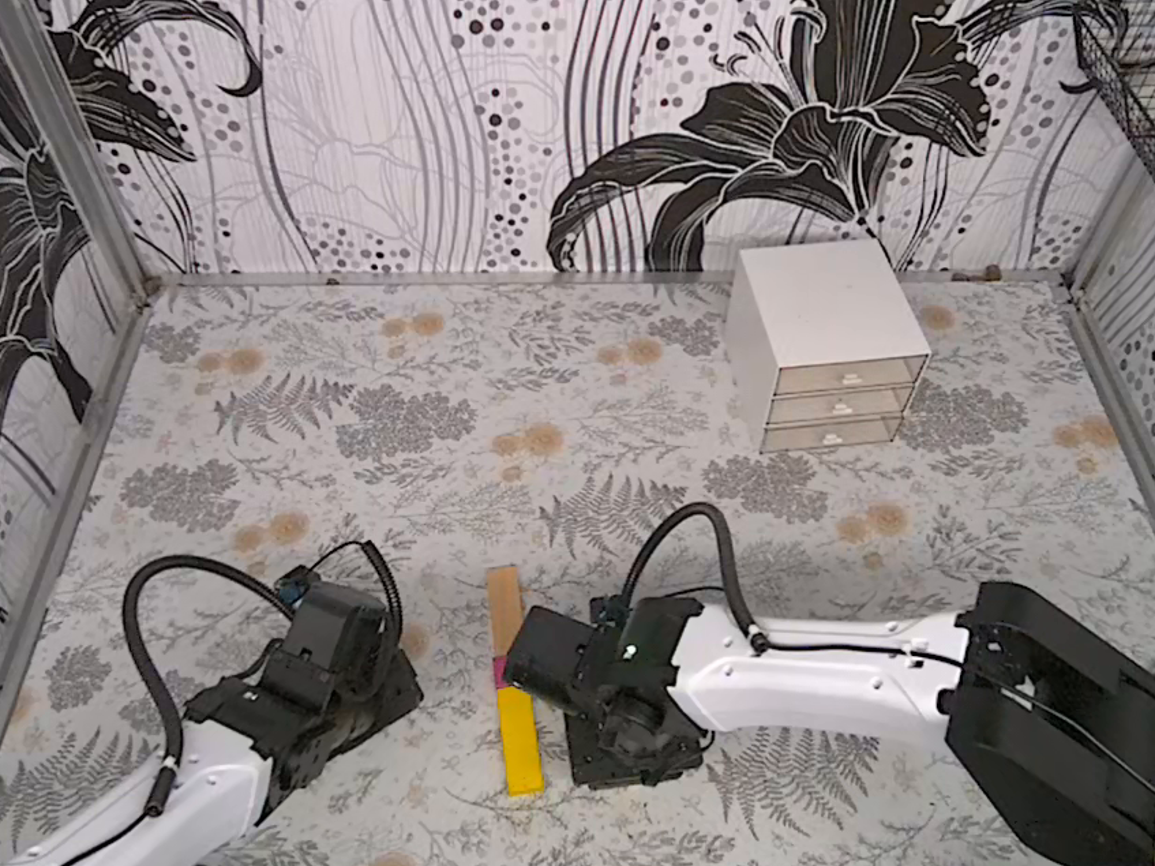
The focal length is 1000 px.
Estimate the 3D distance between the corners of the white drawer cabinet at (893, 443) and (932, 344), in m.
0.14
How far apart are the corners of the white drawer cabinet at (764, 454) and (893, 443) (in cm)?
14.9
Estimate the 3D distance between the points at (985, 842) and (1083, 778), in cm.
41.8
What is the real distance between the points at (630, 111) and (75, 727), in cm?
82.2
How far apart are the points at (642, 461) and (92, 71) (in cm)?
71.3
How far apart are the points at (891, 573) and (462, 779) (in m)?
0.46
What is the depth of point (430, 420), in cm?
110.1
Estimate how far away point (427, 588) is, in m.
0.97
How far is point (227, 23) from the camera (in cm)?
101.1
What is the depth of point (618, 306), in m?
1.22
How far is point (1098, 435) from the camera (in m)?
1.09
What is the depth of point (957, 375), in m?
1.14
